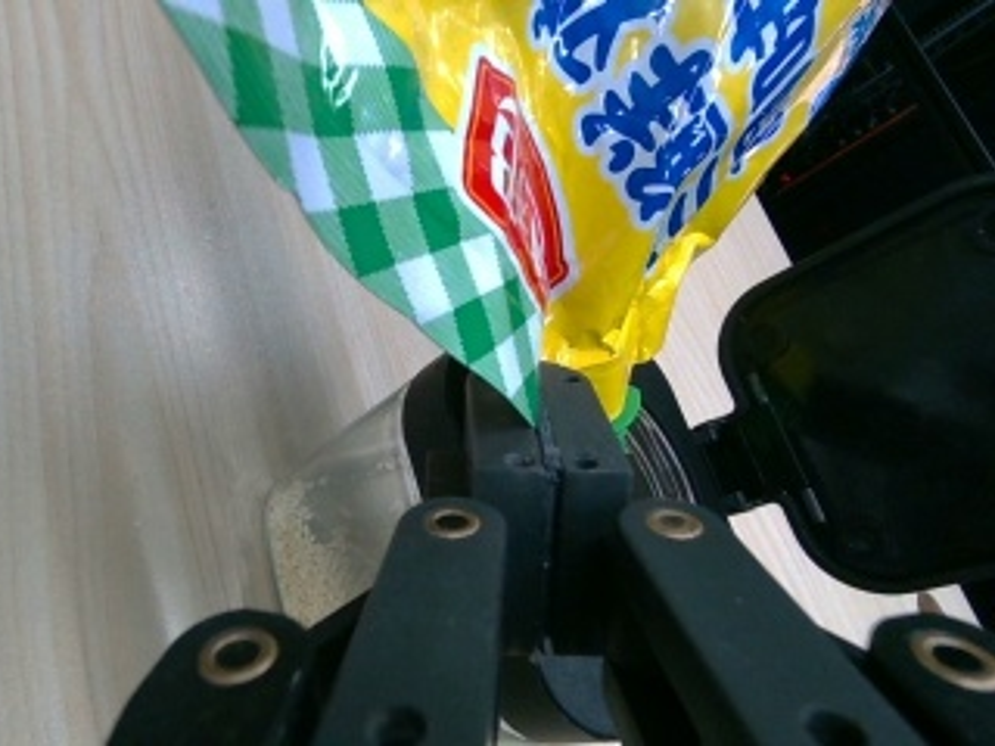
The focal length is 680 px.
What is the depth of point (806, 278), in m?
0.155
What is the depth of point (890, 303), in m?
0.144
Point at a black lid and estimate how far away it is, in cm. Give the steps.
Position in the image: (921, 349)
Edges: (918, 206), (918, 585)
Span in the image = 585 - 206 = 379 px
Physical span: about 7.9 cm
Distance from the camera = focal length * physical span / span in the image = 680 * 7.9 / 379 = 14.2 cm
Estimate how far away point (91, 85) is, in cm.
19.7
